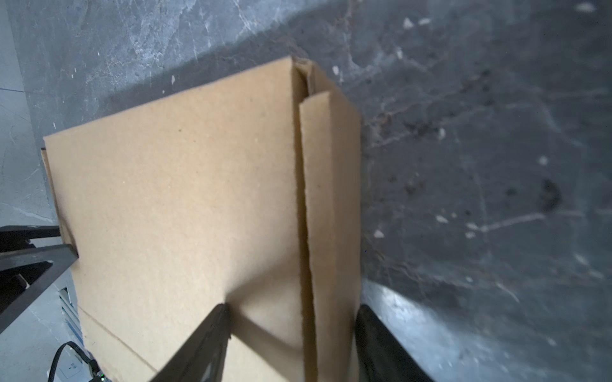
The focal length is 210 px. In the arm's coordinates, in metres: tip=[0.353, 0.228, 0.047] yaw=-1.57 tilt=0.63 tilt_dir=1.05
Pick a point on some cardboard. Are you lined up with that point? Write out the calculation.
Cardboard: pixel (205, 187)
Going straight down, the gripper lands at: (289, 313)
Offset right in the picture ≈ -0.033 m
Offset up in the picture ≈ 0.051 m
Picture right, in the arm's axes = (cos(yaw), sin(yaw)) = (cos(-1.57), sin(-1.57)) = (0.001, -1.000)
Picture up, in the arm's axes = (-sin(yaw), cos(yaw)) = (1.000, 0.001)
Move = offset right × picture right + offset up × picture up = -0.033 × (0.001, -1.000) + 0.051 × (1.000, 0.001) = (0.051, 0.033) m
New position = tip + move = (0.353, 0.228) + (0.051, 0.033) = (0.404, 0.261) m
Distance to move = √(0.051² + 0.033²) = 0.061 m
Lined up (within 0.02 m)? 0.061 ≥ 0.02, so no
